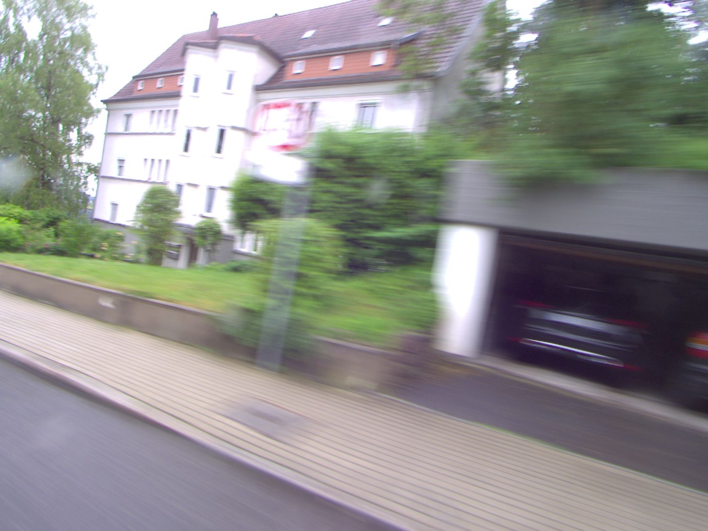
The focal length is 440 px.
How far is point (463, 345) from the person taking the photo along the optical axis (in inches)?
256

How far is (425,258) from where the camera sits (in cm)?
765

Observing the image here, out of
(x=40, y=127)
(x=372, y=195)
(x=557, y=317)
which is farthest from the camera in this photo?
(x=40, y=127)

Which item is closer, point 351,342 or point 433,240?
point 351,342

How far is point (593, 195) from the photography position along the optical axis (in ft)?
18.7

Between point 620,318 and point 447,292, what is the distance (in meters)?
2.47

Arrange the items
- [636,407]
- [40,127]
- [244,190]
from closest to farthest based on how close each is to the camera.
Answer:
[636,407], [244,190], [40,127]

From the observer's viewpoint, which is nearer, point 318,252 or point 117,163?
point 318,252

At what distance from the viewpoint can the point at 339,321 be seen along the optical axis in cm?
555

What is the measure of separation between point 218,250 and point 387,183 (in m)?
12.0

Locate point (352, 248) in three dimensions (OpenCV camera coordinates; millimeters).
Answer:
(-31, -331, 8813)

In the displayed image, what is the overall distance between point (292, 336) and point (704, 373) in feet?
17.5

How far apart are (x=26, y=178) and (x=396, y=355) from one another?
102ft

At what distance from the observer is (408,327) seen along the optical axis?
592 cm

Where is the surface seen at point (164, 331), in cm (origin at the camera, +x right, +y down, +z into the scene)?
(-291, 97, 651)

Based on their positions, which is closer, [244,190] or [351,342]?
[351,342]

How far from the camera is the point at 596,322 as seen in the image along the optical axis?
6.61 metres

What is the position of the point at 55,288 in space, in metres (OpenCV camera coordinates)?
(-5.78, 0.43, 8.13)

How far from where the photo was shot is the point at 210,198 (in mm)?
23877

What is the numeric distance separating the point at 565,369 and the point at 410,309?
314cm

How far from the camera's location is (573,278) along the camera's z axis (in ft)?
35.9

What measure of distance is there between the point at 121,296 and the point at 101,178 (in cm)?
2776

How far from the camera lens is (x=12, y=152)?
25407mm
